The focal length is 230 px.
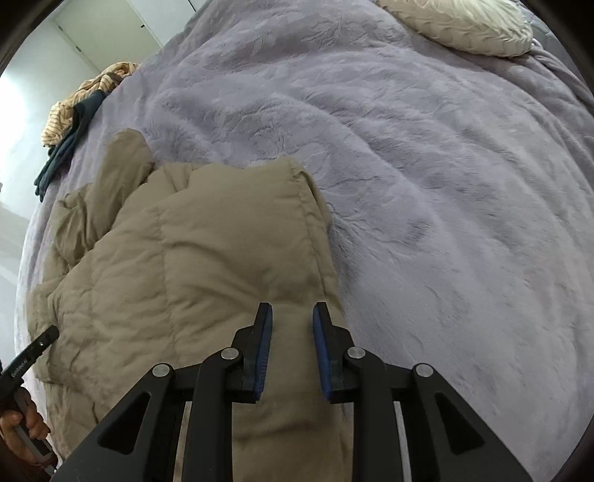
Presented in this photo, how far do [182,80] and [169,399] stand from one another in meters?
0.475

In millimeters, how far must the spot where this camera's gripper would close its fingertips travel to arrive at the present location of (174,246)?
84

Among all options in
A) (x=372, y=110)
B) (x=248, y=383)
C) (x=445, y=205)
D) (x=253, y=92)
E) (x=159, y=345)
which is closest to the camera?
(x=248, y=383)

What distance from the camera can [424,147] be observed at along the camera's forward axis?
15.7 cm

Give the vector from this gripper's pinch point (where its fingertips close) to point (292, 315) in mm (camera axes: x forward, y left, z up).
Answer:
(-15, 0, 4)

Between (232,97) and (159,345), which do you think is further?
(232,97)

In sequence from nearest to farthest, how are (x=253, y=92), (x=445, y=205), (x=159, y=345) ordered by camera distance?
(x=159, y=345), (x=445, y=205), (x=253, y=92)

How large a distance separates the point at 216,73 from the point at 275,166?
308mm

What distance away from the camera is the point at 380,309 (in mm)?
132

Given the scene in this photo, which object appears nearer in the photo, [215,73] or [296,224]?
[296,224]

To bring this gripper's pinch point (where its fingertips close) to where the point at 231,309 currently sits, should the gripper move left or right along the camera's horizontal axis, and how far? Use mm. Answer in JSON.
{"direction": "left", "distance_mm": 33}

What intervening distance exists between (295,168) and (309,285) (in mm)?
78

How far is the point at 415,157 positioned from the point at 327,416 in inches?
7.54

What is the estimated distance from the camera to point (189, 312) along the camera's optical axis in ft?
0.380

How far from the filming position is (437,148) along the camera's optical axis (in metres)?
0.153

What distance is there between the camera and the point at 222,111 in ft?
0.810

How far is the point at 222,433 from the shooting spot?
0.043m

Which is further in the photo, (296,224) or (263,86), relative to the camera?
(263,86)

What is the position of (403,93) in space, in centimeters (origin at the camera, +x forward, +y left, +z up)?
(18.5, -12.4, 17.4)

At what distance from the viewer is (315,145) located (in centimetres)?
18.9

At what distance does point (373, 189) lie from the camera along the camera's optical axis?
159 millimetres

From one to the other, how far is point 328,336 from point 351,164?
0.139 meters

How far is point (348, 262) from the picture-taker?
148 millimetres

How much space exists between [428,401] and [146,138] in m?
0.447

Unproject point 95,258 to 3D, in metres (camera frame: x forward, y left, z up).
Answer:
(0.147, 0.171, -0.006)

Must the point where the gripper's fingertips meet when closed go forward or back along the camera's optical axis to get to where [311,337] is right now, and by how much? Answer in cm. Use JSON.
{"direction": "back", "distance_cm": 2.2}

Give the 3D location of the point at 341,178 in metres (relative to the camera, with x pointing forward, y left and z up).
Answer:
(0.170, -0.040, 0.058)
